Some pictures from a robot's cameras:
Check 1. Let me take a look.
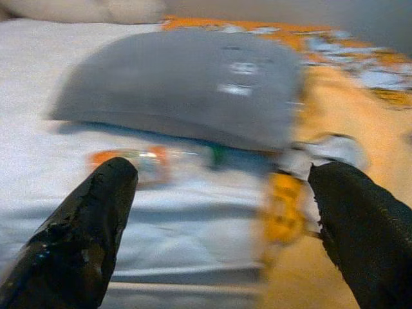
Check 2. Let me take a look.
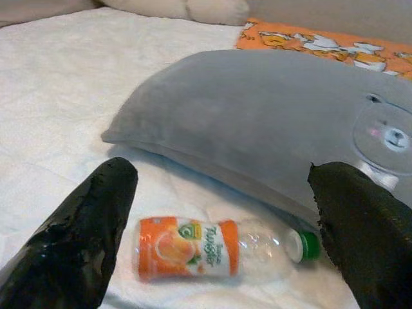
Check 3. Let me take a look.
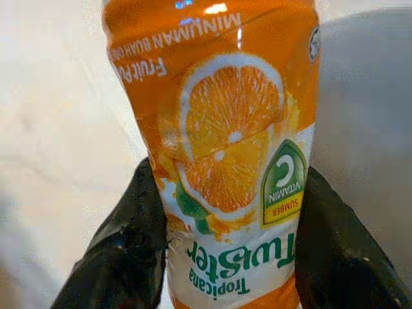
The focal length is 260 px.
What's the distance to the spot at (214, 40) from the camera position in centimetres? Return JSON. {"answer_cm": 5.5}
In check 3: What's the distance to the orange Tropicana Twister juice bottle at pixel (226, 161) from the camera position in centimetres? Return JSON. {"answer_cm": 5.9}
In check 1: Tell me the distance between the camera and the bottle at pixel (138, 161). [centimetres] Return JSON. {"answer_cm": 34.1}
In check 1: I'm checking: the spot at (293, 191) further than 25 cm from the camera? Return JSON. {"answer": true}
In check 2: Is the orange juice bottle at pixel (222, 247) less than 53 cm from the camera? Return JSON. {"answer": true}
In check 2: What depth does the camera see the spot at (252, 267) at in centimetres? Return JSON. {"answer_cm": 27.1}
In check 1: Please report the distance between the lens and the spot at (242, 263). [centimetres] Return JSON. {"answer_cm": 33.7}
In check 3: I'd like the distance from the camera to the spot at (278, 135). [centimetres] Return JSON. {"answer_cm": 5.9}
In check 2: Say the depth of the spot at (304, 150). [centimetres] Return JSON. {"answer_cm": 24.7}
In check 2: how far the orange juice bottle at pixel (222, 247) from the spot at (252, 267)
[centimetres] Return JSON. {"answer_cm": 4.8}
